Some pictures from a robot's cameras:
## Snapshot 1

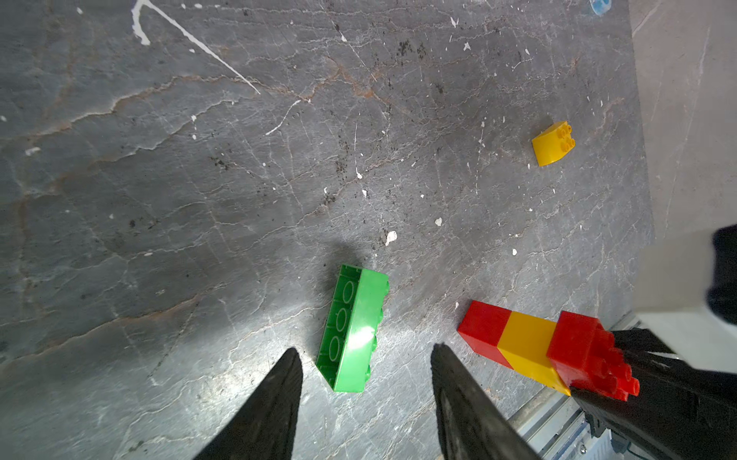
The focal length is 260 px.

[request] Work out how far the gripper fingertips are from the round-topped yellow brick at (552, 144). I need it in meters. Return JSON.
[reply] {"answer_m": 0.31}
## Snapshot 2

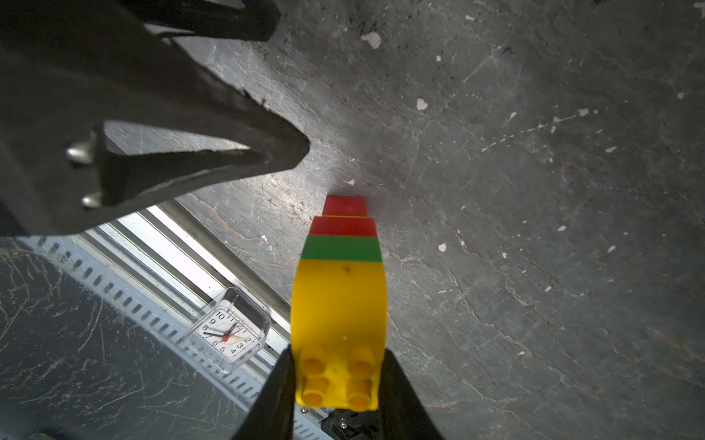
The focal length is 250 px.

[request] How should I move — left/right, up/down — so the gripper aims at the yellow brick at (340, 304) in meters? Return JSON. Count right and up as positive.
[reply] {"right_m": 0.00, "up_m": 0.02}
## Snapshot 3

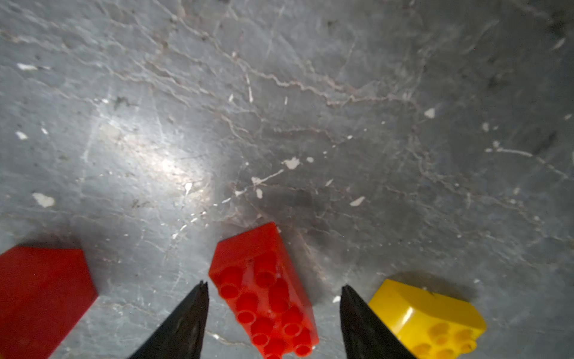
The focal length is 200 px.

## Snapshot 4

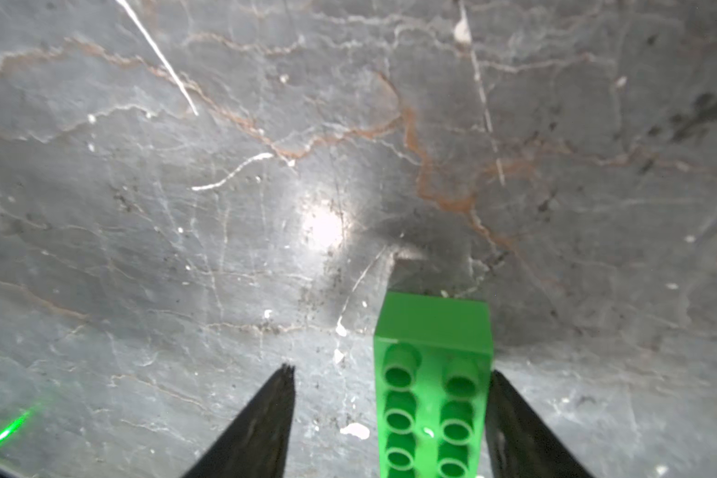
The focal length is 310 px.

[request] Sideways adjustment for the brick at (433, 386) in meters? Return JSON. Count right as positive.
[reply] {"right_m": 0.01}
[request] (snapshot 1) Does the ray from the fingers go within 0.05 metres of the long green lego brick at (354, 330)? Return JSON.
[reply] {"answer": true}
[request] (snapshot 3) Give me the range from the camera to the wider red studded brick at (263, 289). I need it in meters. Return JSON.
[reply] {"answer_m": 0.09}
